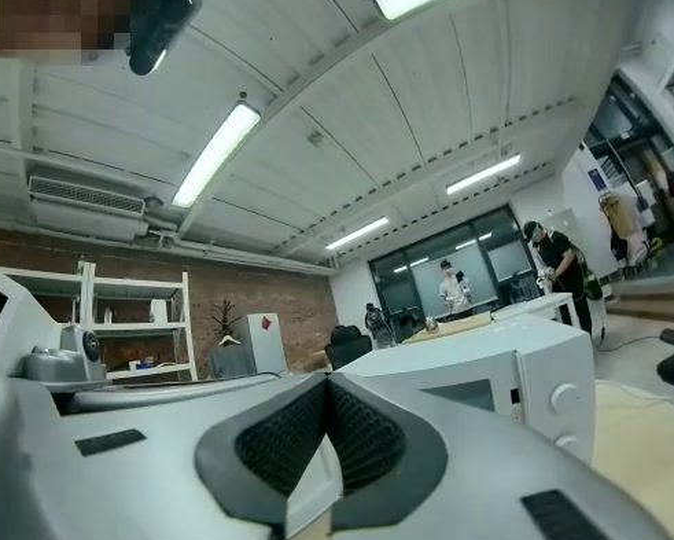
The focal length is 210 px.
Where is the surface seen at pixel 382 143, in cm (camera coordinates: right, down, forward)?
(52.1, -144.2, 214.4)

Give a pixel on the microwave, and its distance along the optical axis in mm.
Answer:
(501, 357), 228 mm

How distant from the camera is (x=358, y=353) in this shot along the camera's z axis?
6.965 feet

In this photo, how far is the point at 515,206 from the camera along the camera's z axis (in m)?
3.46

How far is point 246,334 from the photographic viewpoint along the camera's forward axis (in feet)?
8.08

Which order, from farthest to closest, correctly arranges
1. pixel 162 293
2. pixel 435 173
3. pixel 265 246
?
pixel 265 246
pixel 435 173
pixel 162 293

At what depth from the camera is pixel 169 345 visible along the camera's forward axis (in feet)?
6.48

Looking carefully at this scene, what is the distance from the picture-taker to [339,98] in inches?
60.05

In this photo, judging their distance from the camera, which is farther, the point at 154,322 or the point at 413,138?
the point at 413,138

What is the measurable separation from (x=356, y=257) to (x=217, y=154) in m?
4.20

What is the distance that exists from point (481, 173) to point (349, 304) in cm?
395.6

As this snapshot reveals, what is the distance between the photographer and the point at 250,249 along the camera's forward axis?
381.3cm

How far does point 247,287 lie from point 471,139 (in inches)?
159.62

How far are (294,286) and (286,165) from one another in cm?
272.1

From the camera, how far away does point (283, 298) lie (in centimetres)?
398.0

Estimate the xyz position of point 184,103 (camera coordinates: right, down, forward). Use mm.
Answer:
(-1170, -1307, 1129)

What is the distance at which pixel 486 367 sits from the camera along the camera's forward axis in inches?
9.39

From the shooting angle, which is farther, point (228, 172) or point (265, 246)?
point (265, 246)
